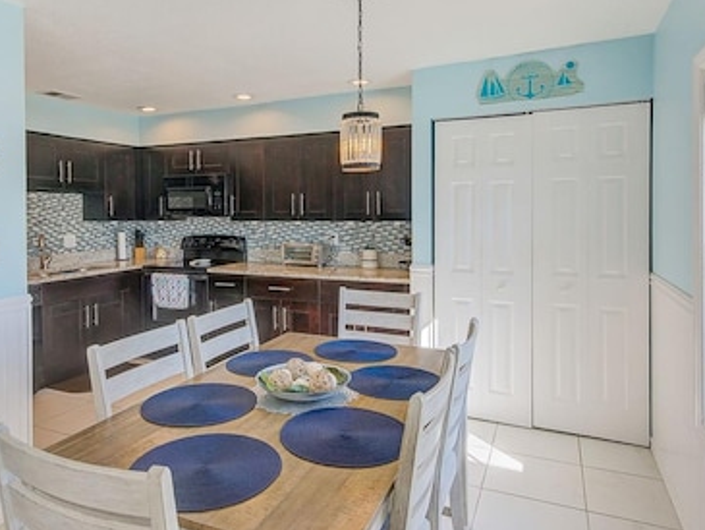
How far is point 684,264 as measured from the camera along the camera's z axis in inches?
95.1

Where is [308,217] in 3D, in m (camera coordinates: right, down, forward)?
(-0.42, -0.43, 4.43)

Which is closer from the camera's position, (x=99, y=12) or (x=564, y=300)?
(x=99, y=12)

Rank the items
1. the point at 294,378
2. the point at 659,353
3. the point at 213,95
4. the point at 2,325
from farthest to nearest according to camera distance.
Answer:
the point at 213,95, the point at 659,353, the point at 2,325, the point at 294,378

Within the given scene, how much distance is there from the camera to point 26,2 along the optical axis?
2.14 metres

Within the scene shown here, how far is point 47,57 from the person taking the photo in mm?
2916

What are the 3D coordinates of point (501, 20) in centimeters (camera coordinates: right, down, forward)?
(75, -127, 263)

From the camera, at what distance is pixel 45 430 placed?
3158 mm

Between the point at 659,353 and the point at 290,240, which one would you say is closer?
the point at 659,353

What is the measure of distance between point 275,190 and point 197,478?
11.5 feet

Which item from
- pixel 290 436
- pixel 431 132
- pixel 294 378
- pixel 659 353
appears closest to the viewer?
pixel 290 436

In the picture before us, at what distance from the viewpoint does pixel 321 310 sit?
13.3 feet

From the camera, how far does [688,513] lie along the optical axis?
2397 millimetres

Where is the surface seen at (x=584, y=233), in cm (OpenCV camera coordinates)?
(137, -21, 325)

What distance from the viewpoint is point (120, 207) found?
15.7ft

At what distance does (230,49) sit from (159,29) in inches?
19.2

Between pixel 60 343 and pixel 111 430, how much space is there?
288 cm

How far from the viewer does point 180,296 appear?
450 cm

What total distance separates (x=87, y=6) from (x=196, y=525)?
2309 mm

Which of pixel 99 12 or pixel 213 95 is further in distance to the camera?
pixel 213 95

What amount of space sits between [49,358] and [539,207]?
145 inches

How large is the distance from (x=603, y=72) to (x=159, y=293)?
385 cm

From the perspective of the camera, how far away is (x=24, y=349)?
234 centimetres
